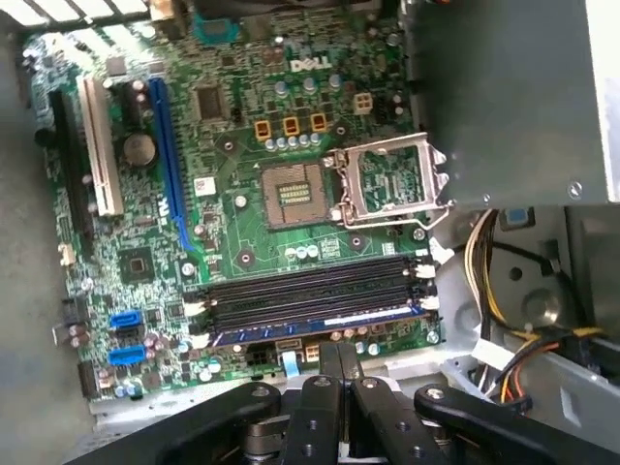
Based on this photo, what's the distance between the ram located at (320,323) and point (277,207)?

7.9 cm.

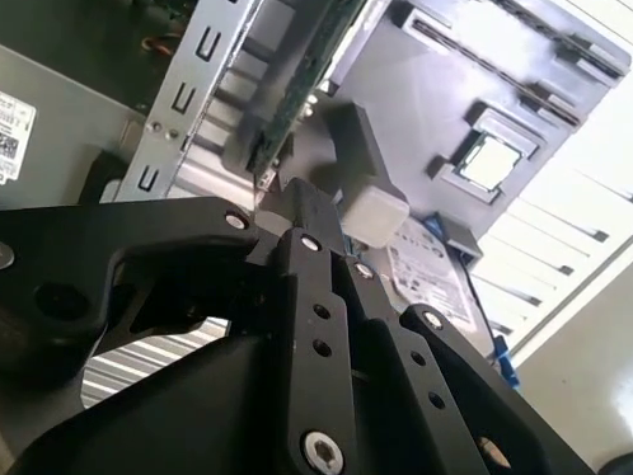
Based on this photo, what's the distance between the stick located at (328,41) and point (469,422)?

22.5 cm.

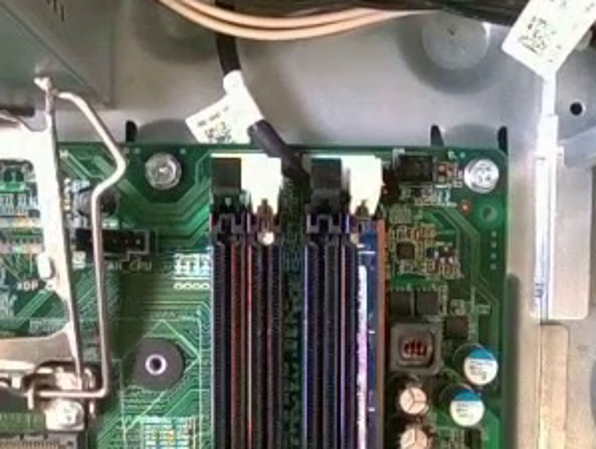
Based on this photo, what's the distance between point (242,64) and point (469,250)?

6.8 cm.

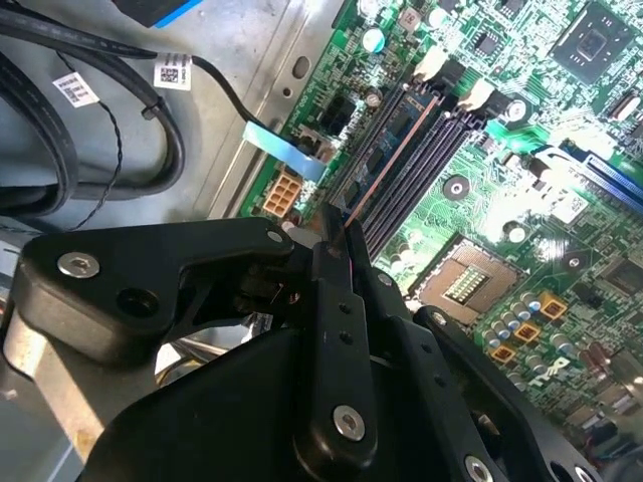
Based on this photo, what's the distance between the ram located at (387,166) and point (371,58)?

4.3 cm.

